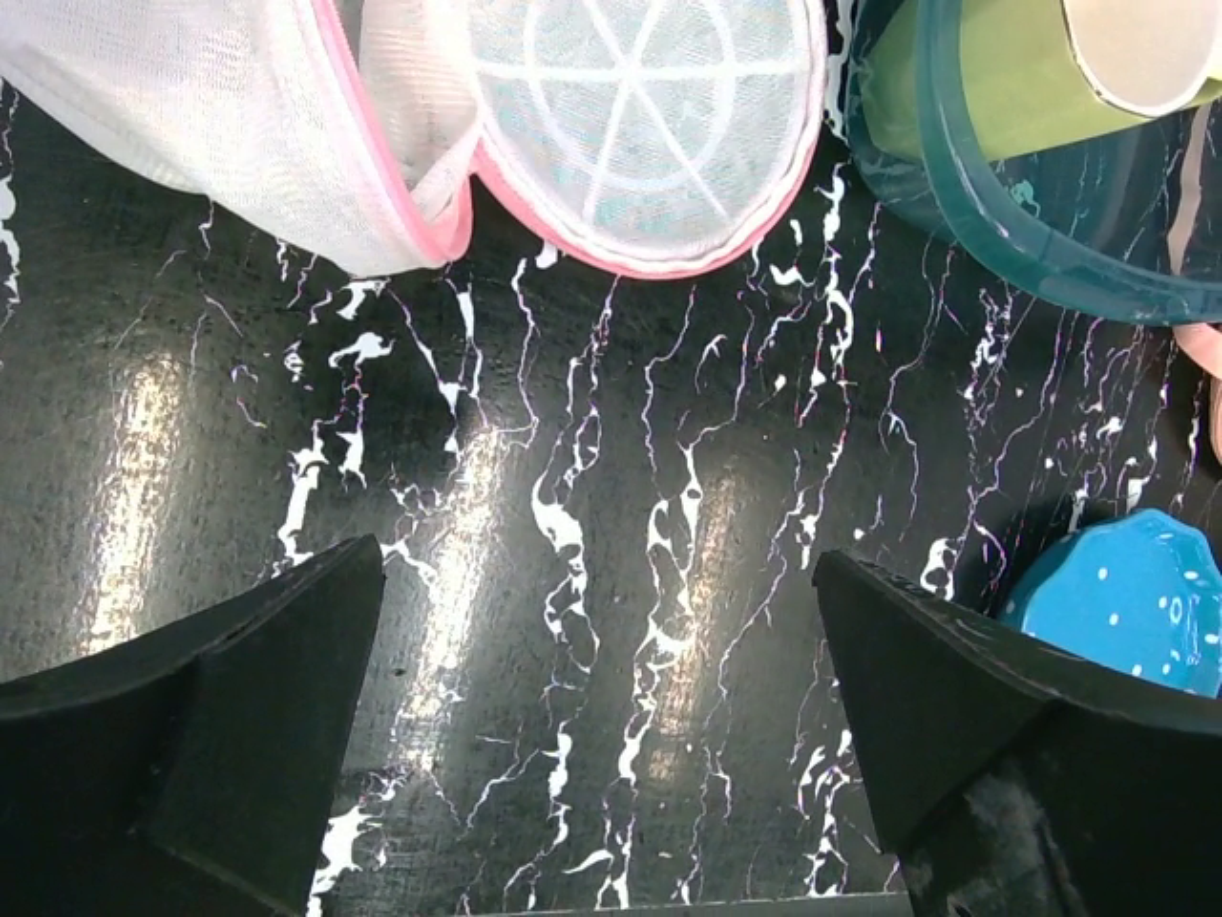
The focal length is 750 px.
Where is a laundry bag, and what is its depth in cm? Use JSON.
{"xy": [642, 132], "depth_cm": 29.8}
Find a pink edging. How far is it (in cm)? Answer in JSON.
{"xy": [430, 239], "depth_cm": 21.3}
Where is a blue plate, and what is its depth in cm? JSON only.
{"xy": [1127, 593], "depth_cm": 44.4}
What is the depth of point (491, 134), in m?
0.256
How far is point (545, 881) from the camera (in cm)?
33.1
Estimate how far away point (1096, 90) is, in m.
0.240
